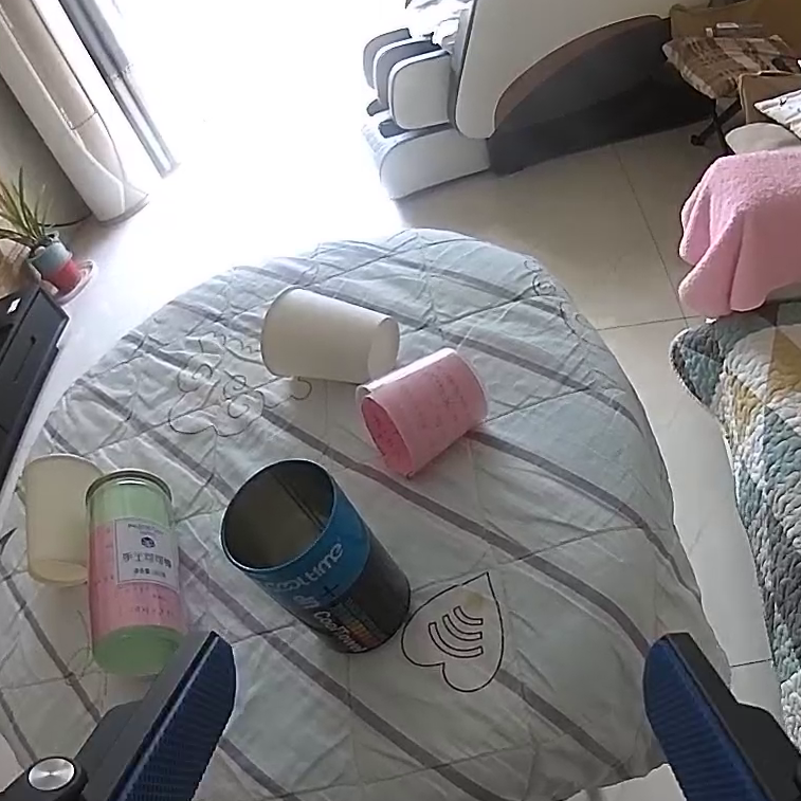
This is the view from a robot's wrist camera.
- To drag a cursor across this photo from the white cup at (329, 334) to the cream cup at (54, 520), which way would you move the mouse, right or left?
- left
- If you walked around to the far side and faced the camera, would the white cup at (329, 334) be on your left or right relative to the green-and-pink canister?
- left
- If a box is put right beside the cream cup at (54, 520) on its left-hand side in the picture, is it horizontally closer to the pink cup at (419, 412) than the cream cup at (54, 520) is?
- no
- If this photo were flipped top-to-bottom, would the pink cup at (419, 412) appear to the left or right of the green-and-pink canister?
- right
